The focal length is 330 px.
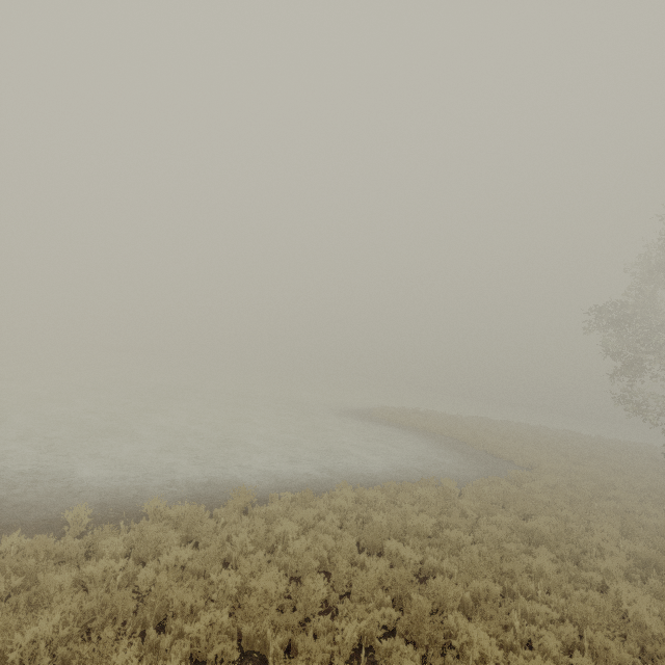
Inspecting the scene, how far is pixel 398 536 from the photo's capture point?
339 inches

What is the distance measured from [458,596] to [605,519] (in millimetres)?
8308

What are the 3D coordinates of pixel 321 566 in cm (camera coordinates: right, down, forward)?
(-24, 509, 722)

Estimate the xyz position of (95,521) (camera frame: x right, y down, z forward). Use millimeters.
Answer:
(-5528, 4391, 7742)

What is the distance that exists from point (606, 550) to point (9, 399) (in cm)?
2673

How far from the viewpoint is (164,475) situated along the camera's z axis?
11.0 m

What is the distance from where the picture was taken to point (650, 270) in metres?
21.2

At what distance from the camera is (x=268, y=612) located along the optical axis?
5410mm

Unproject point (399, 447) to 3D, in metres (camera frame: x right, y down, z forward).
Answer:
(3.97, 6.80, 19.69)

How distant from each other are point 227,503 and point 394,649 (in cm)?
604

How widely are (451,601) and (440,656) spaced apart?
41.8 inches

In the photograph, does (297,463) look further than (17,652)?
Yes

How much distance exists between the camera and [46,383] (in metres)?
23.4

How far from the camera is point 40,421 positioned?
49.1 feet

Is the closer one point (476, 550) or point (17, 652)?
point (17, 652)

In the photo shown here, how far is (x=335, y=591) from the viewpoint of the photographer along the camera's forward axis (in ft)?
21.5

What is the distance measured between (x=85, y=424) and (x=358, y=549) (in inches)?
559

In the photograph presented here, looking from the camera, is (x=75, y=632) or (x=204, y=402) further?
(x=204, y=402)

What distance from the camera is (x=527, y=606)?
6.35m

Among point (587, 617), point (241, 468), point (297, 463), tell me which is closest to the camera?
point (587, 617)

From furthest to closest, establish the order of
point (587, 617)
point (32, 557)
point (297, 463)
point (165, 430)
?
point (165, 430) > point (297, 463) > point (587, 617) > point (32, 557)

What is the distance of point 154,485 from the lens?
1009 centimetres
